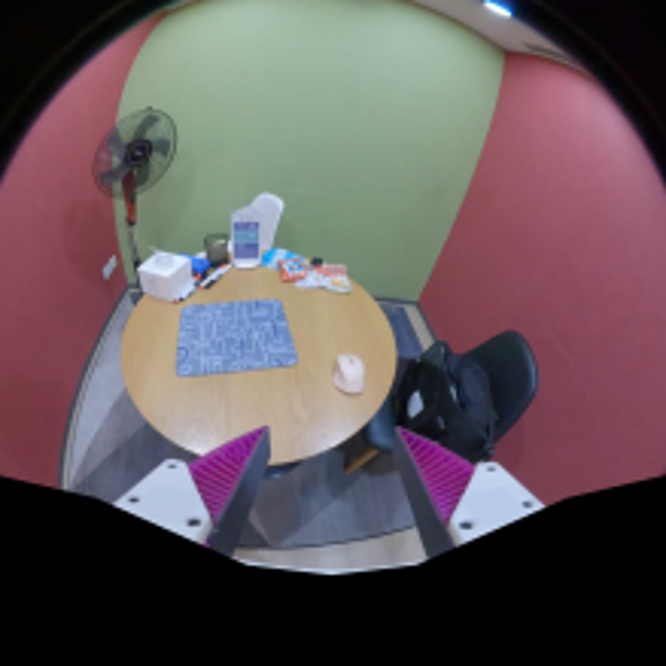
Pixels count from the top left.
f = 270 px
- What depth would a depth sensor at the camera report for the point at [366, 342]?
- From the viewpoint of this photo, the point at [366, 342] is 74.7 centimeters away.
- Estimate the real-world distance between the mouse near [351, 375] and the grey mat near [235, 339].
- The Euclidean distance from the mouse near [351, 375] to the grey mat near [235, 339] measures 30.5 centimeters.
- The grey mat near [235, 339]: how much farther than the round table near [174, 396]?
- The range offset of the grey mat near [235, 339] beyond the round table near [174, 396] is 15.6 centimeters.
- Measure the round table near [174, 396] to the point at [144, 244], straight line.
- In the real scene, the round table near [174, 396] and the point at [144, 244] are separated by 153.9 centimeters, point to point.
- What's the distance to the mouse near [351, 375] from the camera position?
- Measured from the camera, the mouse near [351, 375] is 60.1 centimeters away.
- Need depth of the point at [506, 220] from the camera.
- The distance between the camera and the point at [506, 220] comes out to 121.0 centimeters.
